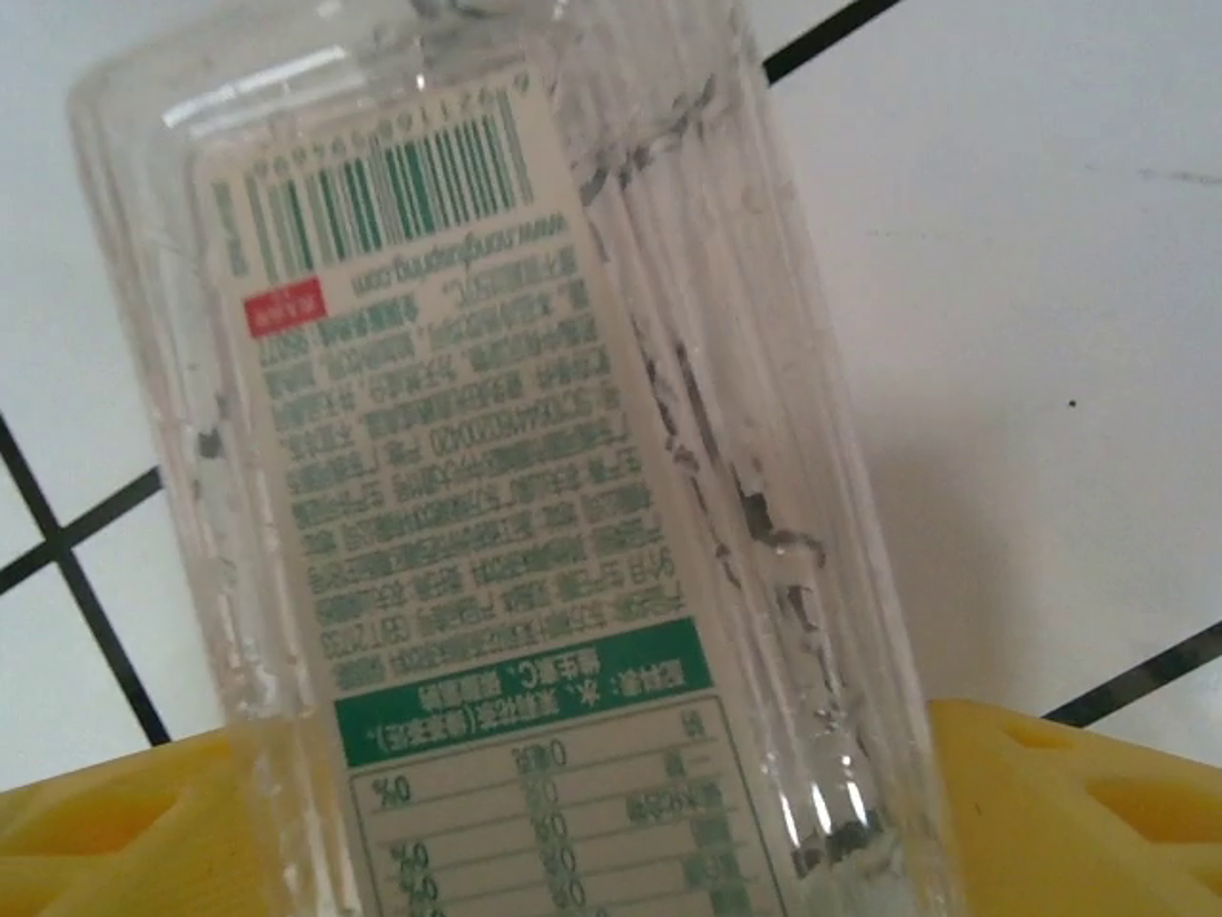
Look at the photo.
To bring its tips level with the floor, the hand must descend 2 centimetres.
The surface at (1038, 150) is 0 centimetres above the floor.
